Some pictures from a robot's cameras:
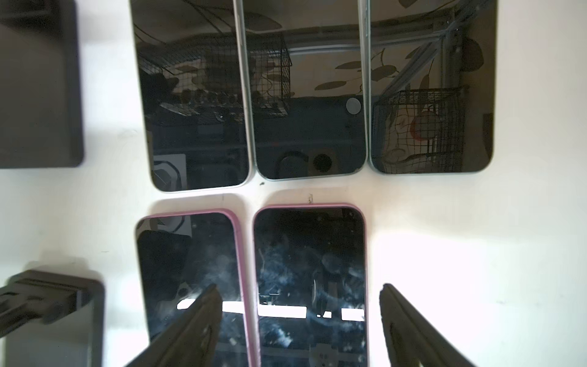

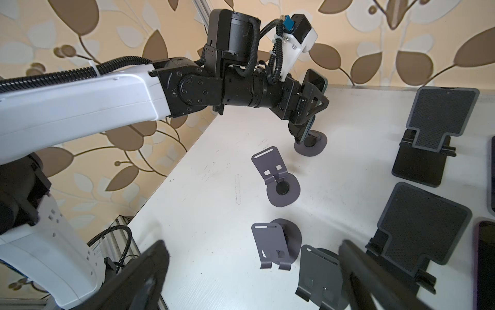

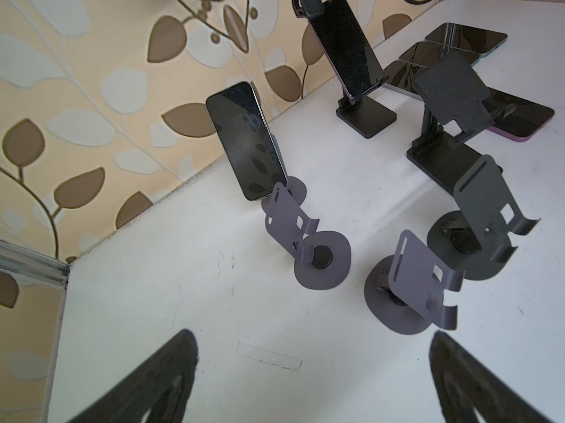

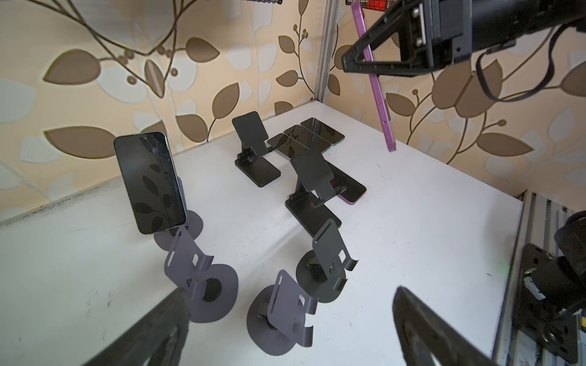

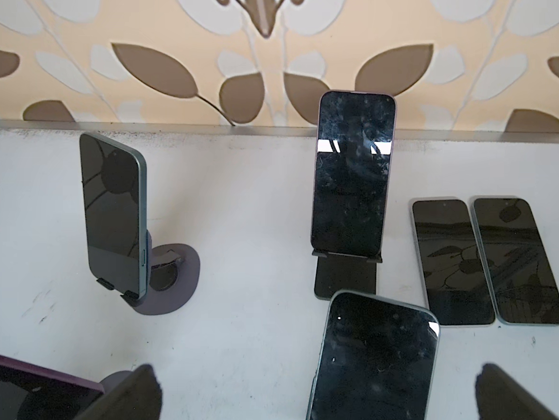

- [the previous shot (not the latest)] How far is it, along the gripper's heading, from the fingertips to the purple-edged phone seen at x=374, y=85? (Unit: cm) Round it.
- Close to 16 centimetres.
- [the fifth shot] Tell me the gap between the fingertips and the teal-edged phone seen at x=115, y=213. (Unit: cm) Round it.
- Estimated at 27 centimetres.
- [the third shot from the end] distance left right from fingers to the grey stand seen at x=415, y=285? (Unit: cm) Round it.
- Just about 9 centimetres right.
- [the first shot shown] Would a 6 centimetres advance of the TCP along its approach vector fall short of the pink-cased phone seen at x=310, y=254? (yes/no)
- No.
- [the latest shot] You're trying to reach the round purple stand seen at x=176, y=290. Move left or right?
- Easy: left.
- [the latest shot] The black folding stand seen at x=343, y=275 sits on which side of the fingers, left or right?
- I'm going with right.
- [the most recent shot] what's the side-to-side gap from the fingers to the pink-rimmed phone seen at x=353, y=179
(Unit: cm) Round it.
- Just about 4 centimetres right.
